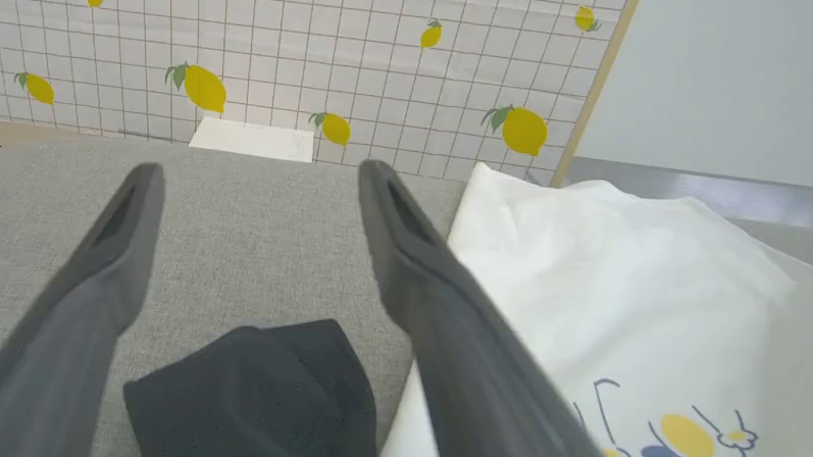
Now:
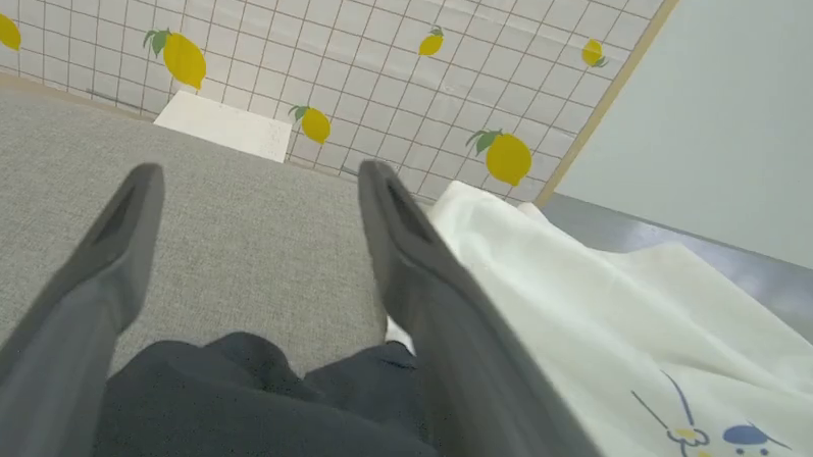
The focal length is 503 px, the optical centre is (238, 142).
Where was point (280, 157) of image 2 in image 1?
[307, 163]
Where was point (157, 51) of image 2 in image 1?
[179, 84]
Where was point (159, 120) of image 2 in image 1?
[189, 147]
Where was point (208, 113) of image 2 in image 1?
[234, 134]
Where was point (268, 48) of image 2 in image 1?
[280, 65]
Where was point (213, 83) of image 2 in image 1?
[234, 105]
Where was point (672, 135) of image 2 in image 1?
[682, 82]
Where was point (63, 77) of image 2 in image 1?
[96, 121]
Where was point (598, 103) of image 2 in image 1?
[600, 64]
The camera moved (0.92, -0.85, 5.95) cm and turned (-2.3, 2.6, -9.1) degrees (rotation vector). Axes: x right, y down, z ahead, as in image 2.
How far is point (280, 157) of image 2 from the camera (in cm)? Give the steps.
In image 1: (307, 163)
Lens distortion: small
With the camera's turn undone = (307, 163) rotated by (2.3, -2.6, 9.1) degrees = (281, 152)
Disparity in y = 152 - 157 = -5 px, too small to triangulate
Estimated depth ~ 82.9 cm
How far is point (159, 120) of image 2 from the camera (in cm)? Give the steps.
In image 1: (189, 147)
Lens distortion: small
With the camera's turn undone = (189, 147) rotated by (2.3, -2.6, 9.1) degrees = (167, 117)
Disparity in x = 167 - 159 = 8 px, too small to triangulate
Estimated depth ~ 84.3 cm
